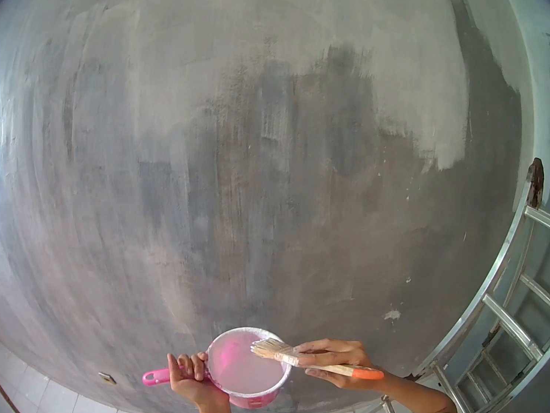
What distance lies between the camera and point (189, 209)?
1.478ft

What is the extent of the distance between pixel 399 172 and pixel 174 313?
683 millimetres

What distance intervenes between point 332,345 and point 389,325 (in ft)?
1.980

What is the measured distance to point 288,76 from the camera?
0.390 m

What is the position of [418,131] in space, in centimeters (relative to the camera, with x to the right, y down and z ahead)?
(34.8, -18.6, 45.5)

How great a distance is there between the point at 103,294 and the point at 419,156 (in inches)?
36.75

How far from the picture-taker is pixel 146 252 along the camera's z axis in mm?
467

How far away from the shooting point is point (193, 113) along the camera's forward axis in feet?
1.275

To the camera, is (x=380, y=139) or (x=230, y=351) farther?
(x=380, y=139)

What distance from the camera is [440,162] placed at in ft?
1.604

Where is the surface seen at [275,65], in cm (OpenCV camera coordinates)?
(0.1, -27.1, 37.9)

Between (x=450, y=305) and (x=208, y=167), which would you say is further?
(x=450, y=305)

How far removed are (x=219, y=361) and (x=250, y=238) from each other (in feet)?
0.883

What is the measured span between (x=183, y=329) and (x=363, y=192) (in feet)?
1.984

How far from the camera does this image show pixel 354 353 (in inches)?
9.43

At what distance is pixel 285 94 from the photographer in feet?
1.316

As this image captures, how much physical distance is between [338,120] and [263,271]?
1.228 feet

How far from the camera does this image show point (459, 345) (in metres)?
0.959

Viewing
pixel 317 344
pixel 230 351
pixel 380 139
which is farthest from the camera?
pixel 380 139

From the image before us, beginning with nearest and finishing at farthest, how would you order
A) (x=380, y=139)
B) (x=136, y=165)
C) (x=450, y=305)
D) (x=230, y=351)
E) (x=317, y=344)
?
(x=317, y=344) < (x=230, y=351) < (x=136, y=165) < (x=380, y=139) < (x=450, y=305)

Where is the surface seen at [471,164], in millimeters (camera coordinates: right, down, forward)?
(605, -137, 500)

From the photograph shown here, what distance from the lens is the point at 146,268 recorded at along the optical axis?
1.578 feet
